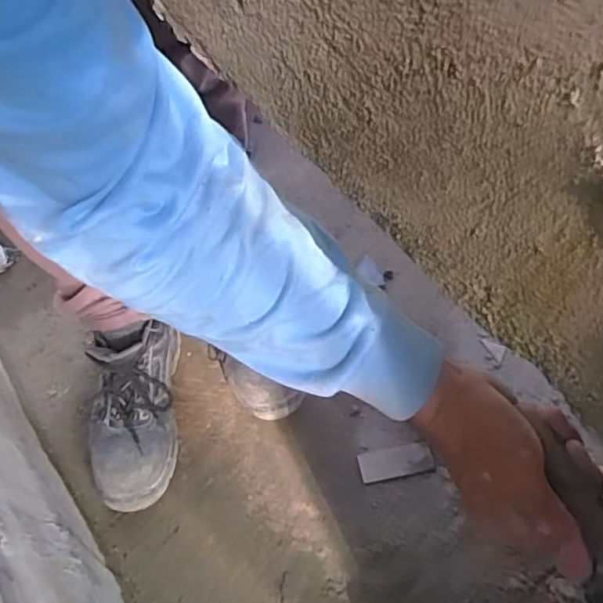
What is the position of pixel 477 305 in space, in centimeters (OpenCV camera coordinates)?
(6.2, 0.2, 19.7)

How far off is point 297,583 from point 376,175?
634 mm

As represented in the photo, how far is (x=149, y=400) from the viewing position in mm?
763

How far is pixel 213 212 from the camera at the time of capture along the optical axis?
299 millimetres

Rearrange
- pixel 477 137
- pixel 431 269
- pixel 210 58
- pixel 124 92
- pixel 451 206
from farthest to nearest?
1. pixel 210 58
2. pixel 124 92
3. pixel 431 269
4. pixel 451 206
5. pixel 477 137

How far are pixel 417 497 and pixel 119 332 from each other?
0.46 meters

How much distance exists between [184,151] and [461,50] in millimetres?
188

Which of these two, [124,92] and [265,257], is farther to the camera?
[265,257]

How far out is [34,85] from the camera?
8.50 inches

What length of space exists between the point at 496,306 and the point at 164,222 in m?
0.17

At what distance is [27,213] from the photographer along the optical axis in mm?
282

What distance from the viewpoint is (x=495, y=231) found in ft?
0.56

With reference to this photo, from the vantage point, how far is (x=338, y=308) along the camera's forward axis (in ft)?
1.06

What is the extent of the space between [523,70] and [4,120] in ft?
0.65

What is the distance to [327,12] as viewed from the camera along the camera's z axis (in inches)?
7.15

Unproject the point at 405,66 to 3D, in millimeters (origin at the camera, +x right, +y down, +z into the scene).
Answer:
(31, -70, 166)

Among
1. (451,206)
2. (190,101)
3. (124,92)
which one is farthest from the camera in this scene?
(190,101)

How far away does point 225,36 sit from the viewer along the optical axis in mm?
242

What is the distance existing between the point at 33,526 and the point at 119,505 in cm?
29.8

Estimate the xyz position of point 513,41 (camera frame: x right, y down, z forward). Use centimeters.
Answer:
(5.0, -6.1, 13.3)

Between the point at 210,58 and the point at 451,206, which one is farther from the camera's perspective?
the point at 210,58

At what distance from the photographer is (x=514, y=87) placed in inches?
5.47

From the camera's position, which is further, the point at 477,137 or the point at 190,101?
the point at 190,101
